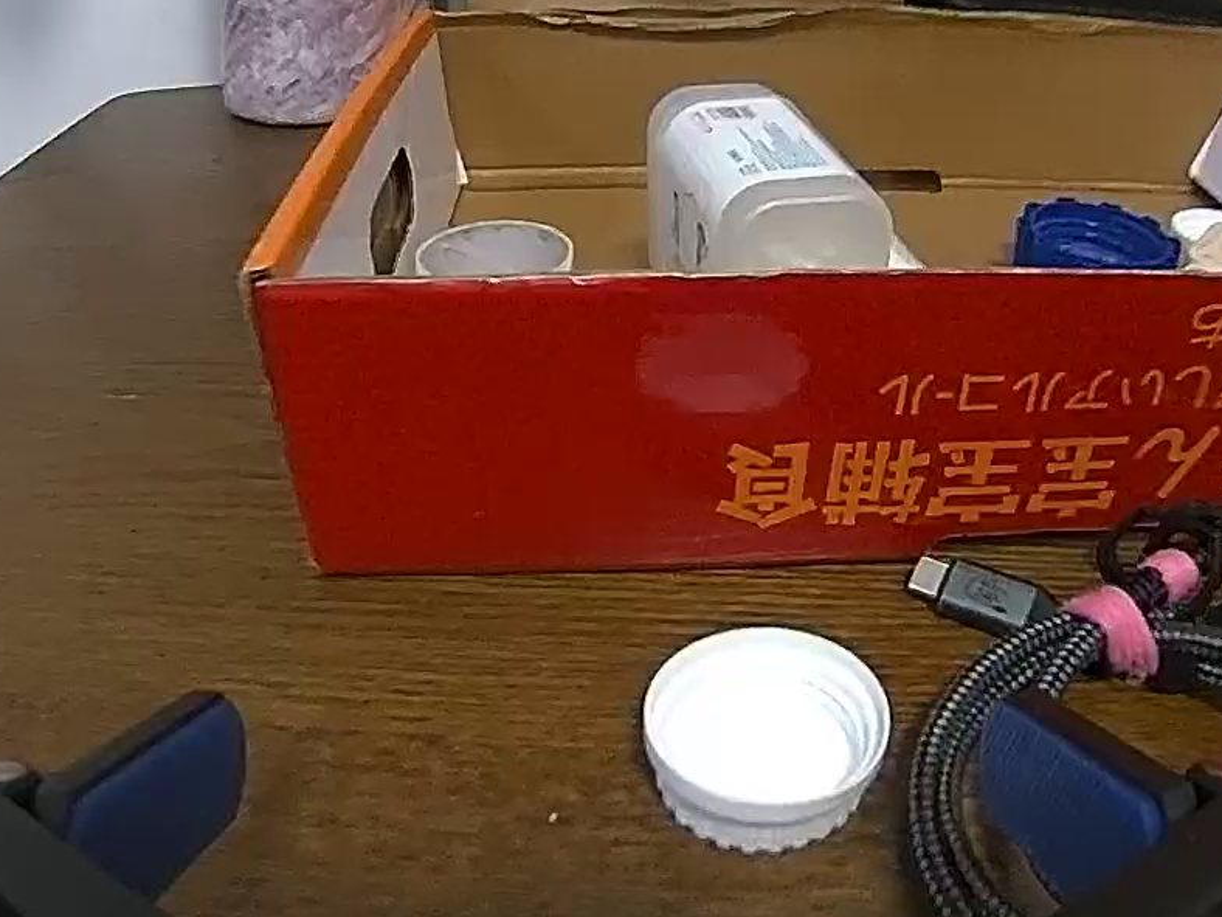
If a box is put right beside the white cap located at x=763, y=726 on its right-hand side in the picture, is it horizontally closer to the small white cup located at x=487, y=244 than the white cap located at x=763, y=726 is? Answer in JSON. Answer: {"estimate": "no"}
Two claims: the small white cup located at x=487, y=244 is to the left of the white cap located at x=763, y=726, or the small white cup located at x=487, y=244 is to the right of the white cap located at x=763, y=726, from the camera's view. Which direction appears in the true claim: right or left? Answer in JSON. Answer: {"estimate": "left"}
